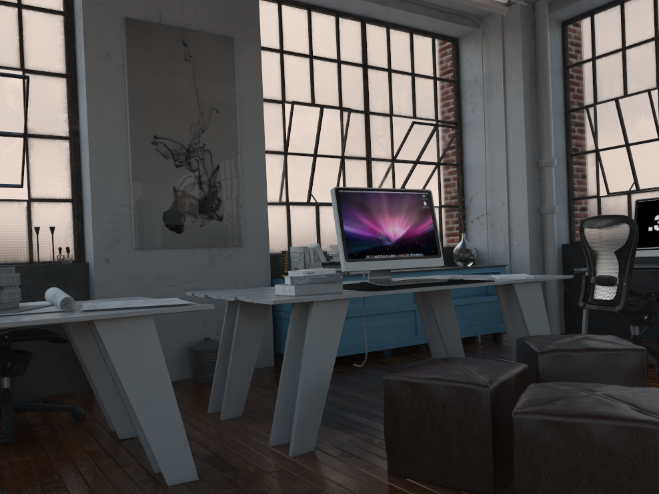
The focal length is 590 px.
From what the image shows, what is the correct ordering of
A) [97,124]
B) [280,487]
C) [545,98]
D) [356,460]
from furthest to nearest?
1. [545,98]
2. [97,124]
3. [356,460]
4. [280,487]

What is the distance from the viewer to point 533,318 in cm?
350

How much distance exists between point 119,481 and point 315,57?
13.7 feet

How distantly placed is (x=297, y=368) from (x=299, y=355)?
0.06 metres

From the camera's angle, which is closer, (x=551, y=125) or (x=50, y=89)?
(x=50, y=89)

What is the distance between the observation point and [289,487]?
2.22 meters

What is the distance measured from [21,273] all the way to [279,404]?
226 cm

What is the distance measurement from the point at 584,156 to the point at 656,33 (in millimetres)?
1234

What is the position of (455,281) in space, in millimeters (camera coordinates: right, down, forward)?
(725, 197, 3404)

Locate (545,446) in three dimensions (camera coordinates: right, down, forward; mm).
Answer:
(624, 577, 1697)

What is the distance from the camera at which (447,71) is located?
21.0 ft

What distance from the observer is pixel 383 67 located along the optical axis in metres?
5.92

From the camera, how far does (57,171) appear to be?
4246 millimetres

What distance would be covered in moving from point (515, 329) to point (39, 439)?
2.75 meters

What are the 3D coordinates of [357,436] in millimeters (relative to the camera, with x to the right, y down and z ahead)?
(137, 913, 2826)

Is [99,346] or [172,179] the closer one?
[99,346]

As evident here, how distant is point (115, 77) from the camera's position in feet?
13.7

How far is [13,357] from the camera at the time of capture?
311 centimetres

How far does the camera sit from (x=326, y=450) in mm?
2631

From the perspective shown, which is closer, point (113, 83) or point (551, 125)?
point (113, 83)

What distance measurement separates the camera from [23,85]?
3904mm

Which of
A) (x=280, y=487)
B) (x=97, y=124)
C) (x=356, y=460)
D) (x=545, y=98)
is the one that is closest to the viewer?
(x=280, y=487)

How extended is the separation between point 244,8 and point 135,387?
3498 millimetres
